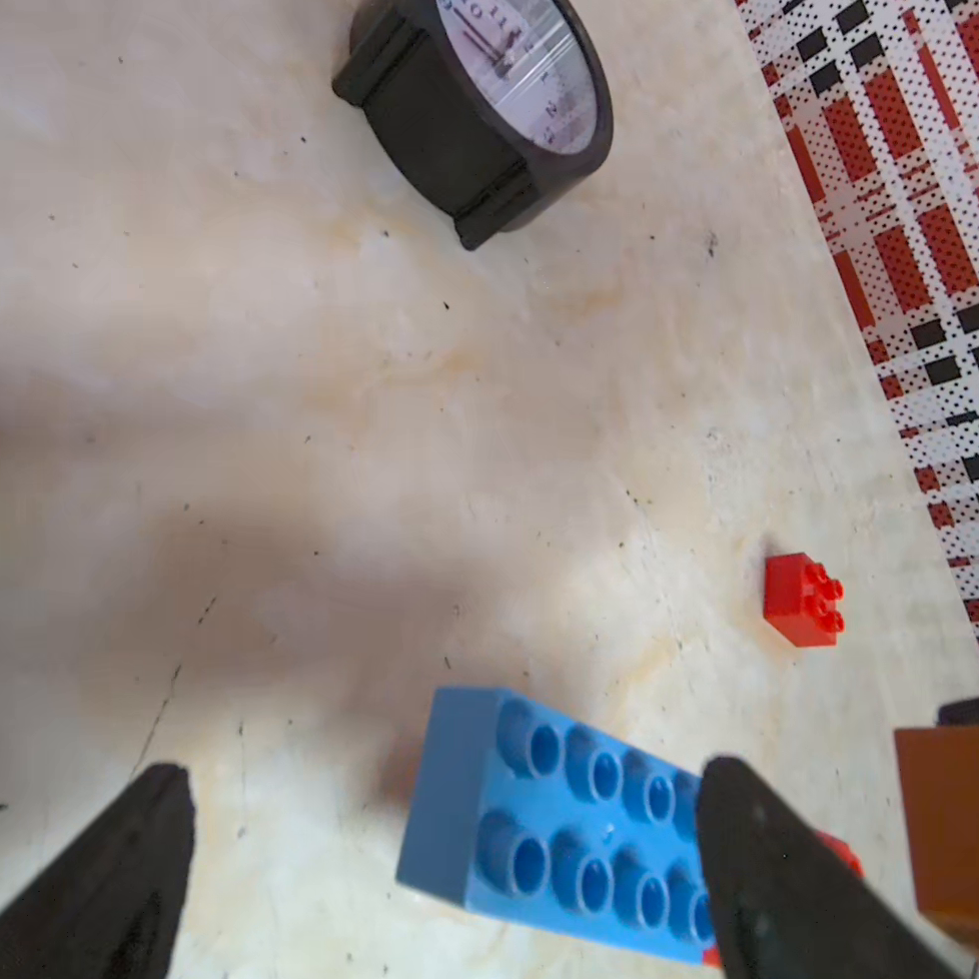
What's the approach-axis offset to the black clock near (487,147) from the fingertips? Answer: The black clock near (487,147) is 0.187 meters ahead.
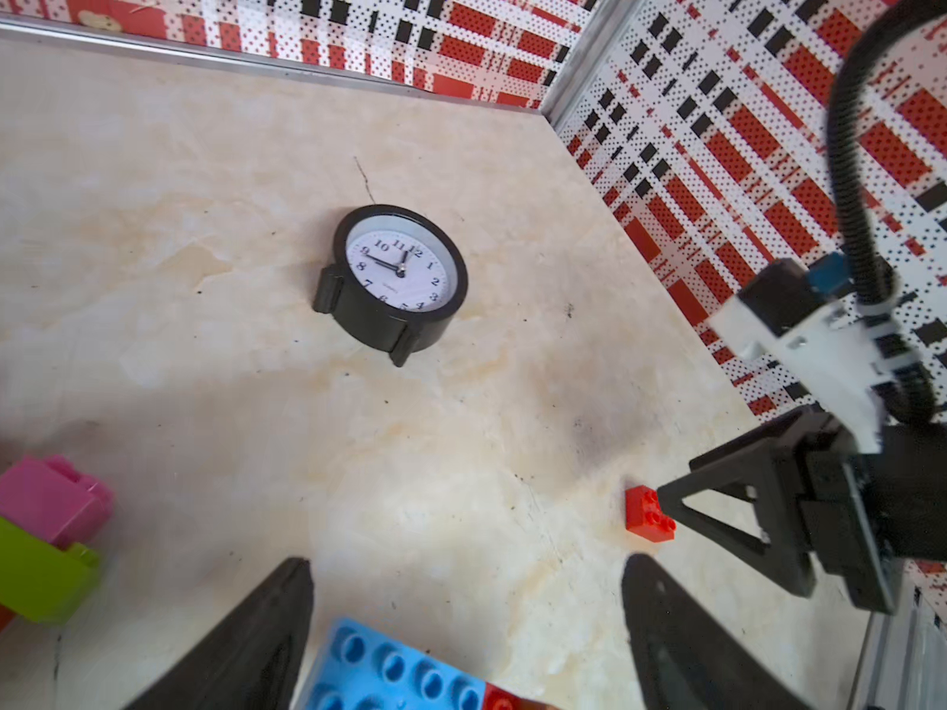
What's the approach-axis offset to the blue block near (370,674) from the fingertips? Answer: The blue block near (370,674) is 0.016 meters ahead.
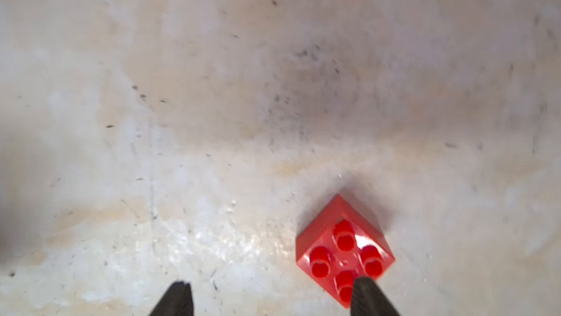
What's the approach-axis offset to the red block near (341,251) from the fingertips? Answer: The red block near (341,251) is 0.045 meters ahead.
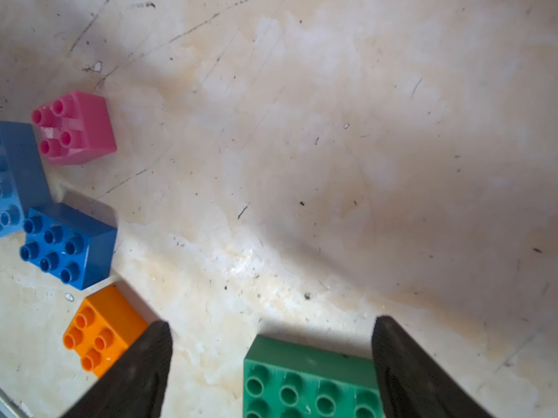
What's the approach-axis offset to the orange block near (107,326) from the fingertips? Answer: The orange block near (107,326) is 0.045 meters ahead.
